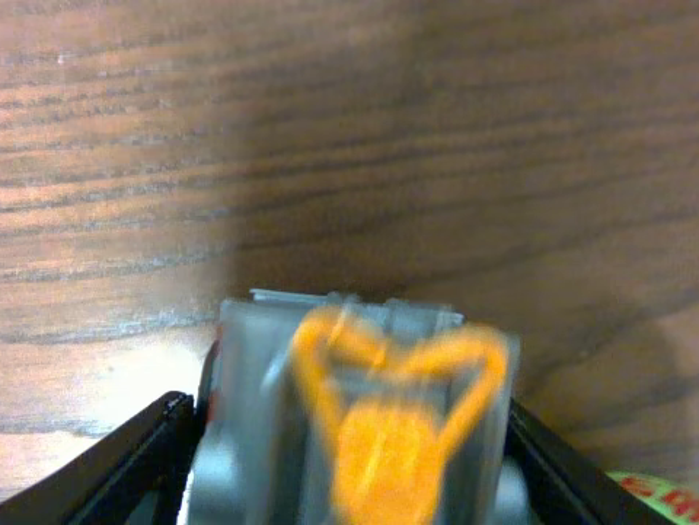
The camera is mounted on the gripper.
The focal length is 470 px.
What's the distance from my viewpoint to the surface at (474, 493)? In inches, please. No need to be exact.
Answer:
~3in.
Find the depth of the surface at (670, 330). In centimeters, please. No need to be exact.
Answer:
~13cm.
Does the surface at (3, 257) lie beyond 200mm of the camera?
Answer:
No.
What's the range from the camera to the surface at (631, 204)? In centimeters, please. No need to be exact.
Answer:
~13cm.
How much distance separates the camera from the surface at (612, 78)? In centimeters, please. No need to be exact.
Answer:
~12cm.
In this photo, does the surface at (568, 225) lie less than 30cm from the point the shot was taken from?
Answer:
Yes.
